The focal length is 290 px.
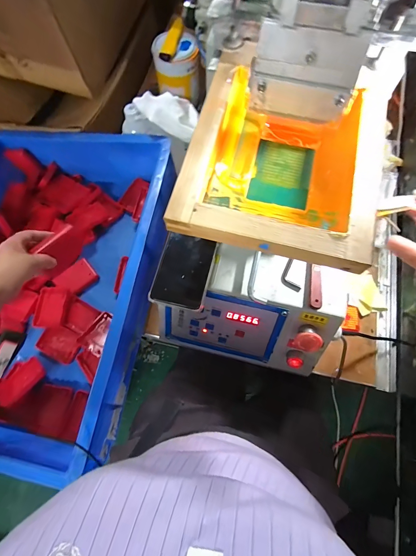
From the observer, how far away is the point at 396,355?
55.1cm

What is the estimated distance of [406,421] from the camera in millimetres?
466

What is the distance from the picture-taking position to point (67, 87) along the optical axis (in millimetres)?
700

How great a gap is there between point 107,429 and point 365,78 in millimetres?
623

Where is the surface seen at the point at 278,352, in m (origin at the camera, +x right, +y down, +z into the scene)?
(0.118, 0.125, 0.483)

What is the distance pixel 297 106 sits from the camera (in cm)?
31.6

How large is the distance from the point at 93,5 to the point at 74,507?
2.811 feet

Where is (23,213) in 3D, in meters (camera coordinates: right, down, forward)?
(-0.403, -0.140, 0.642)

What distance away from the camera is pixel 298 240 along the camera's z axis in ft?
0.91

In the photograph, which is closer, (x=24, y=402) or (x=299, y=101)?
(x=299, y=101)

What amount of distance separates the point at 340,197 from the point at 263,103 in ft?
0.43

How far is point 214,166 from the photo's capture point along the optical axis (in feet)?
1.11

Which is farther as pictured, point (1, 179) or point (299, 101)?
point (1, 179)

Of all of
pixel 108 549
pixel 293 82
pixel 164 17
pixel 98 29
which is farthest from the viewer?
pixel 164 17

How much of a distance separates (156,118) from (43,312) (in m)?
0.43

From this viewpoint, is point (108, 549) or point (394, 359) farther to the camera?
point (394, 359)

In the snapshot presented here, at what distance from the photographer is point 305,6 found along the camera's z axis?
0.797 feet

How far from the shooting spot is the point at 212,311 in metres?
0.46

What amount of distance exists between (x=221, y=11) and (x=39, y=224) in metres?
0.52

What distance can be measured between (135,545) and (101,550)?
0.074ft

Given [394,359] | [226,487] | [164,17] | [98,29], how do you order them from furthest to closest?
[164,17]
[98,29]
[394,359]
[226,487]

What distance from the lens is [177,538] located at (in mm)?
207

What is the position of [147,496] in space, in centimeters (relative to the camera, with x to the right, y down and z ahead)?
(-4.7, 17.0, 22.3)
